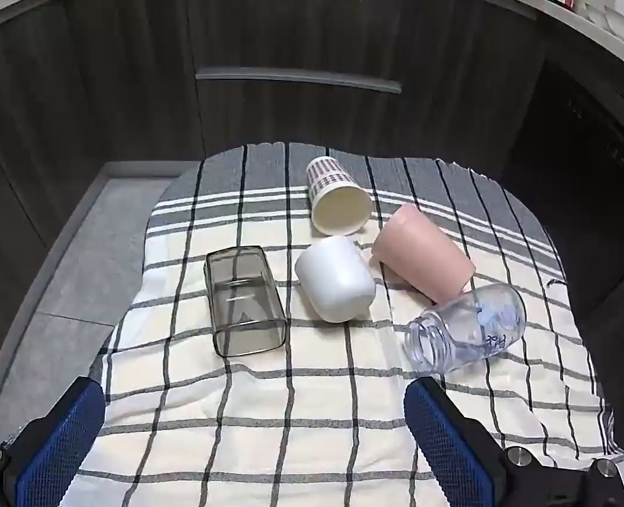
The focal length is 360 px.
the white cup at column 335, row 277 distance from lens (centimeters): 33.1
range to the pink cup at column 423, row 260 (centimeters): 36.7
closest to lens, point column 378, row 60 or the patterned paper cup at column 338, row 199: patterned paper cup at column 338, row 199
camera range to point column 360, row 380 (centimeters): 32.6
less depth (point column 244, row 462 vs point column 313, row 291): point column 244, row 462
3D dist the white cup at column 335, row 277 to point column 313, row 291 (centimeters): 2.4
